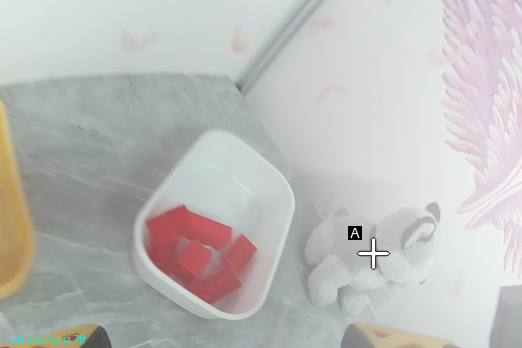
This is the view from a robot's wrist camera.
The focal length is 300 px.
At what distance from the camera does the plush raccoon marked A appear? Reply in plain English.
I'd say 38.1 cm.
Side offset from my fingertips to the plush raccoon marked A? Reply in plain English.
Roughly 20.4 cm to the right.
